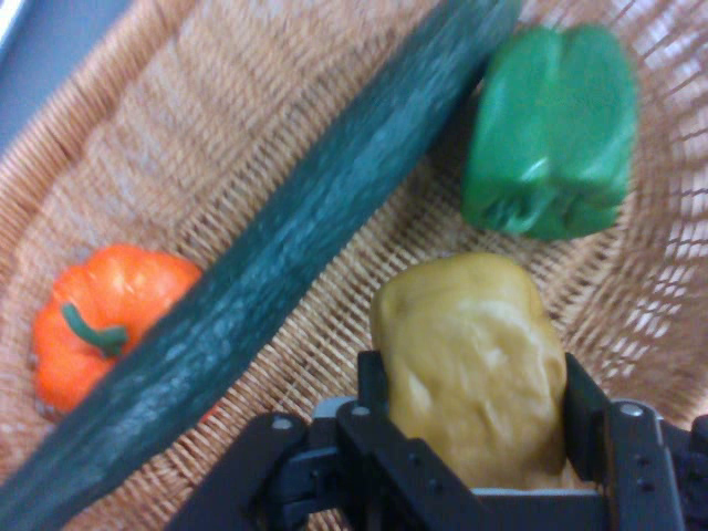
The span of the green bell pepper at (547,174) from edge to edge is 5.7 cm.
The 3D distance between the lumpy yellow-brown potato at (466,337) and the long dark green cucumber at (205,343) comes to 10.0 cm.
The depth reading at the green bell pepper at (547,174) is 25.0 cm.
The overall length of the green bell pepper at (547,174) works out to 8.4 cm.
